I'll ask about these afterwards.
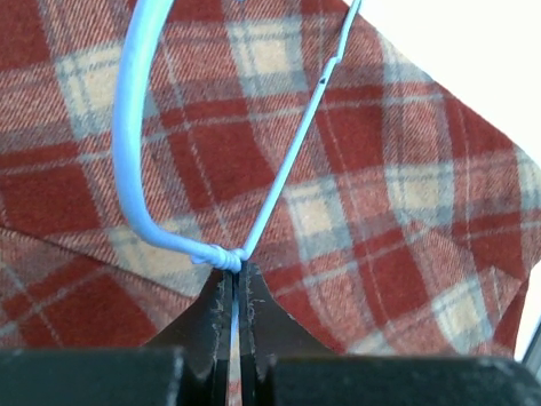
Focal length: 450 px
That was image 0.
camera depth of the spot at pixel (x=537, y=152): 369 mm
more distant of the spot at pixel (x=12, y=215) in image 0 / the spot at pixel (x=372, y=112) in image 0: The spot at pixel (x=372, y=112) in image 0
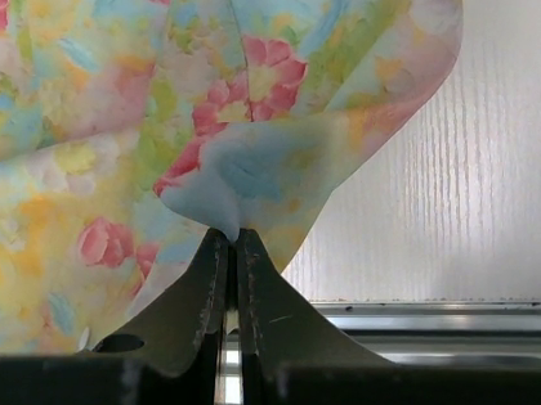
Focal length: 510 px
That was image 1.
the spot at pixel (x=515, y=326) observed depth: 308 mm
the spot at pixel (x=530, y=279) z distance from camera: 306 mm
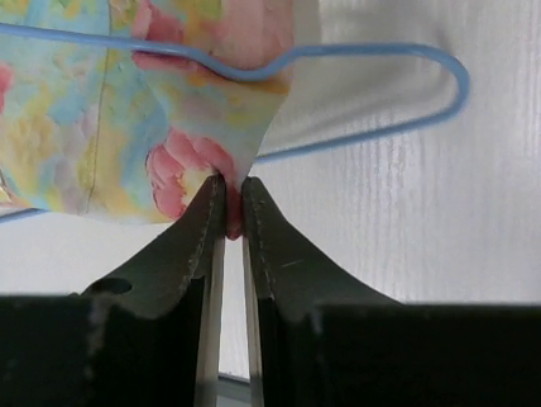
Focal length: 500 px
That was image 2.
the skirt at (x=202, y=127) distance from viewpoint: 164 mm
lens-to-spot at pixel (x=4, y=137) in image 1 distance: 327 mm
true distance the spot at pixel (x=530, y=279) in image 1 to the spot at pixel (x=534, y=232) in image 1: 28 mm
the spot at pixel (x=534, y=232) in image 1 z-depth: 304 mm
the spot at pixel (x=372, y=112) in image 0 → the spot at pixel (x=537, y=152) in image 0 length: 196 mm
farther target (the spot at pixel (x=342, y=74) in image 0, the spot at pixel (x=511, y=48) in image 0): The spot at pixel (x=511, y=48) in image 0
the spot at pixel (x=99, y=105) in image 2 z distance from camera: 206 mm
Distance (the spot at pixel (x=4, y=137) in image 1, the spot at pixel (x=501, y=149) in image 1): 307 mm
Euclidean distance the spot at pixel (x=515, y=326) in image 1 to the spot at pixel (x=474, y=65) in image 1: 154 mm
